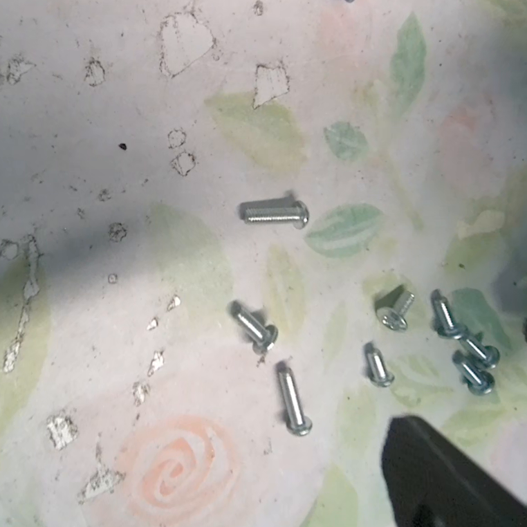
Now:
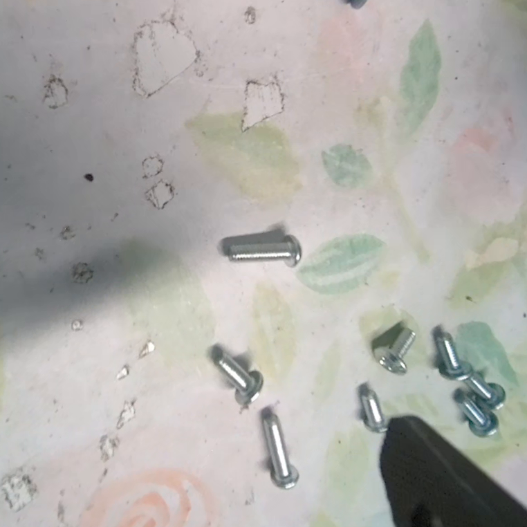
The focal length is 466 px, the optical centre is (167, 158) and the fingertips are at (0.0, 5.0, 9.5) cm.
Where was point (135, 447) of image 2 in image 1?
[164, 394]
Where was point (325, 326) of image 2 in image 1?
[331, 287]
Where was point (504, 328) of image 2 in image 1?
[496, 295]
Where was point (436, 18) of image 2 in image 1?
[420, 11]
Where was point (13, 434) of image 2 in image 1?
[57, 377]
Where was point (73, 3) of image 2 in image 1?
out of view
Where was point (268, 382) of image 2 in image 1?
[282, 336]
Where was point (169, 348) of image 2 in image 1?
[192, 302]
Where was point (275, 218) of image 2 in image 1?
[284, 186]
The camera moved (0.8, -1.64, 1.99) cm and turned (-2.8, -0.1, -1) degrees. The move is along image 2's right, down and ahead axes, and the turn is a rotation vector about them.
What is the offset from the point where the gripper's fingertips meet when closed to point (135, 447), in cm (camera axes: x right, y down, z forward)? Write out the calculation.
Match in image 1: (164, 394)
Lens distortion: small
With the camera's turn undone = (164, 394) rotated by (2.8, 0.1, 1) degrees = (161, 366)
Parallax in y = 366 − 447 = -81 px
Pixels from centre = 366 − 158 = 208 px
Depth = (focal length × move down − pixels from centre × move ahead) ÷ parallax = (466 × (-1.64) − 208 × 1.99) ÷ (-81) = (-764.24 − 413.92) ÷ (-81) = -1178.16 ÷ (-81) = 14.5 cm
Right of the camera ≈ -1.0 cm
Down from the camera ≈ 8.3 cm
Offset = (right, down, depth) − fingertips = (-1.0, 8.3, 14.5) − (0.0, 5.0, 9.5) = (-1.0, 3.3, 5.0) cm
Would the fingertips close on that exact spot? no
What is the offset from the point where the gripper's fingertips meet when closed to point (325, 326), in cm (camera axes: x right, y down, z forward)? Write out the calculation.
Match in image 1: (331, 287)
Lens distortion: small
With the camera's turn undone = (331, 287) rotated by (2.8, 0.1, 1) degrees = (328, 266)
Parallax in y = 266 − 326 = -60 px
Pixels from centre = 266 − 158 = 108 px
Depth = (focal length × move down − pixels from centre × move ahead) ÷ parallax = (466 × (-1.64) − 108 × 1.99) ÷ (-60) = (-764.24 − 214.92) ÷ (-60) = -979.16 ÷ (-60) = 16.3 cm
Right of the camera ≈ 5.5 cm
Down from the camera ≈ 5.5 cm
Offset = (right, down, depth) − fingertips = (5.5, 5.5, 16.3) − (0.0, 5.0, 9.5) = (5.5, 0.5, 6.8) cm
Would the fingertips close on that exact spot? no
